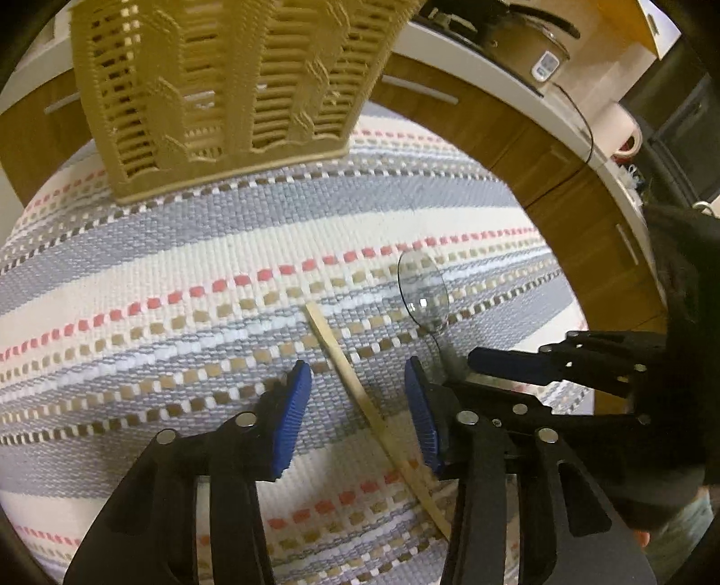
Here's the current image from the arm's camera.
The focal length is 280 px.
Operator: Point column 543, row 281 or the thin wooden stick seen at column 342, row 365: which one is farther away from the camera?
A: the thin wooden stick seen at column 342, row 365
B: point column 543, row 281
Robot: B: point column 543, row 281
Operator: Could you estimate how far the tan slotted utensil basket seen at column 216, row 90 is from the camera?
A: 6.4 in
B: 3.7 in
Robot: B: 3.7 in
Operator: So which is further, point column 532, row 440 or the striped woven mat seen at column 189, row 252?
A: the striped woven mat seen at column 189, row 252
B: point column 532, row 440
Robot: A: the striped woven mat seen at column 189, row 252
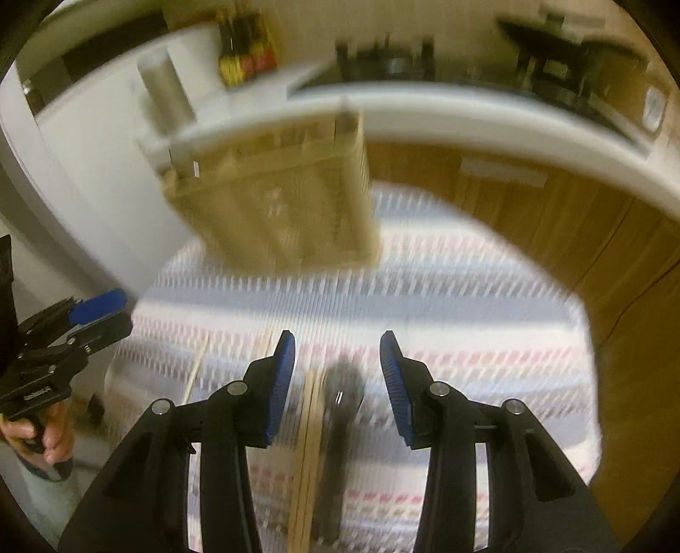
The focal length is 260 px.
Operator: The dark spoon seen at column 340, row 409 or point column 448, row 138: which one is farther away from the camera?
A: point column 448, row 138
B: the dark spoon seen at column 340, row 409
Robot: A: point column 448, row 138
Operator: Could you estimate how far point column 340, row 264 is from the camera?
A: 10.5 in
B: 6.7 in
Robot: A: 10.5 in
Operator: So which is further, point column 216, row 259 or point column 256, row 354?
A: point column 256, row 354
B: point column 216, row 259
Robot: B: point column 216, row 259
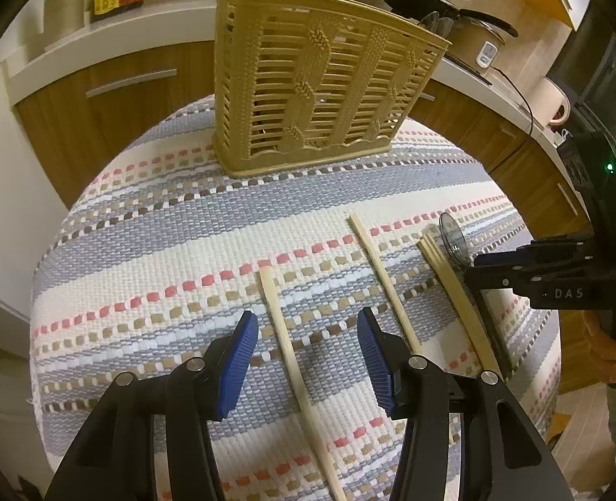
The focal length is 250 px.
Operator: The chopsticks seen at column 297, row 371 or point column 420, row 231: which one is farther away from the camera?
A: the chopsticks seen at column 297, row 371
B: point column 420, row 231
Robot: B: point column 420, row 231
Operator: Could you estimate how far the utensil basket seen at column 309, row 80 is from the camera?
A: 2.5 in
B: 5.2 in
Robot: B: 5.2 in
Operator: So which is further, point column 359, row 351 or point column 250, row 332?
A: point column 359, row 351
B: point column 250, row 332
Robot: A: point column 359, row 351
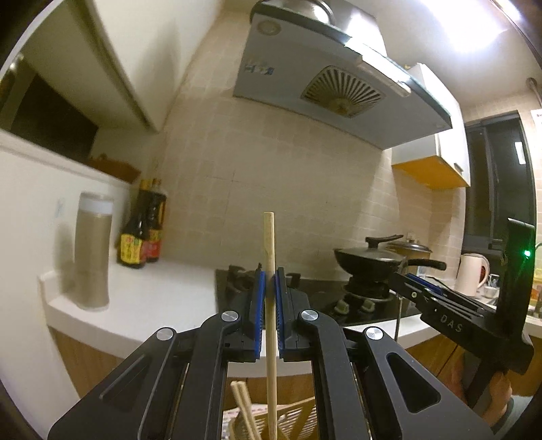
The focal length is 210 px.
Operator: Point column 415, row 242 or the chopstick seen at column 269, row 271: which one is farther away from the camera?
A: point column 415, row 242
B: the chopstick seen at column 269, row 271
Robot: A: point column 415, row 242
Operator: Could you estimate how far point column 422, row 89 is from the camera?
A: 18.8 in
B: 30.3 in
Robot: A: 18.8 in
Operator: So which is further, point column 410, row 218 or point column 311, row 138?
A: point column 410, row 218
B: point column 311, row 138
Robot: A: point column 410, row 218
